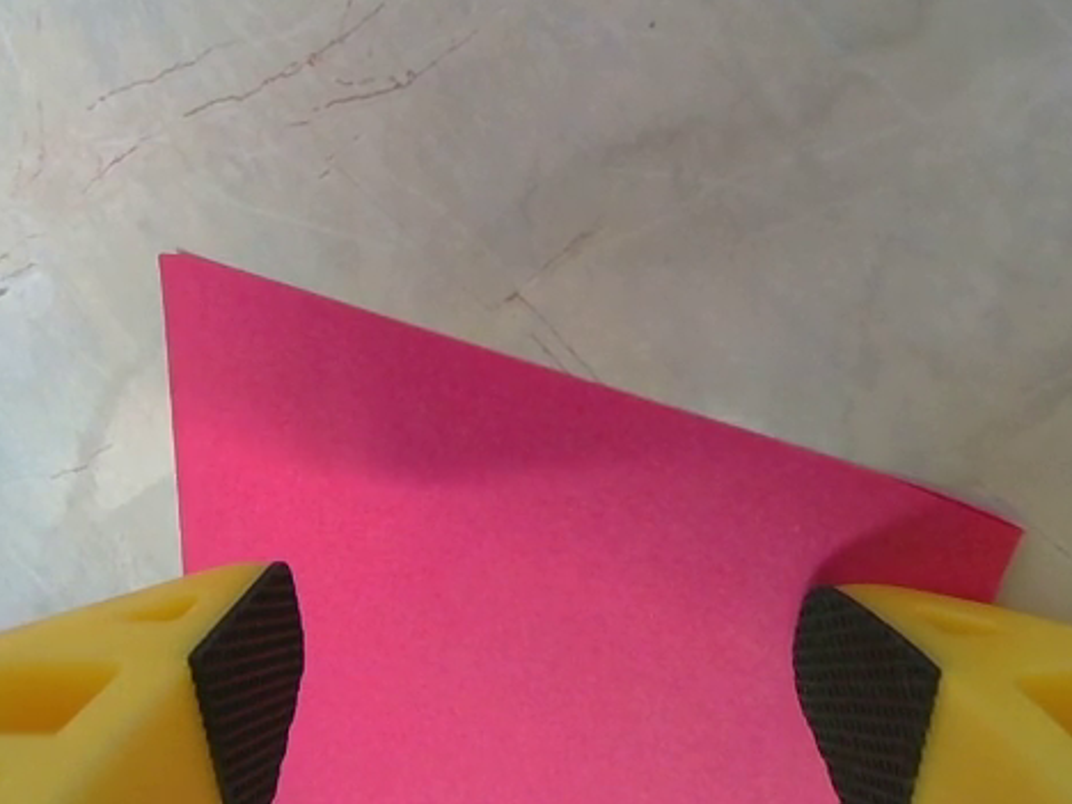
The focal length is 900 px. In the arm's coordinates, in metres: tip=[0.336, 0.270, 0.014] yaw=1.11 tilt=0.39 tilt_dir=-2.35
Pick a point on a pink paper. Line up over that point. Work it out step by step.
Pink paper: pixel (555, 569)
Spot straight below the gripper: (587, 576)
Offset right in the image ≈ -0.004 m
Offset up in the image ≈ 0.000 m
Image right, in the arm's axes = (cos(yaw), sin(yaw)) = (cos(1.11), sin(1.11)) = (0.445, 0.896)
Image up, in the arm's axes = (-sin(yaw), cos(yaw)) = (-0.896, 0.445)
Move = offset right · image right + offset up · image up = -0.004 · (0.445, 0.896) + 0.000 · (-0.896, 0.445) = (-0.002, -0.004) m
New position = tip + move = (0.336, 0.270) + (-0.002, -0.004) = (0.334, 0.266) m
Distance to move = √((-0.002)² + (-0.004)²) = 0.004 m
Lined up to begin with (within 0.02 m)? 0.004 < 0.02, so yes
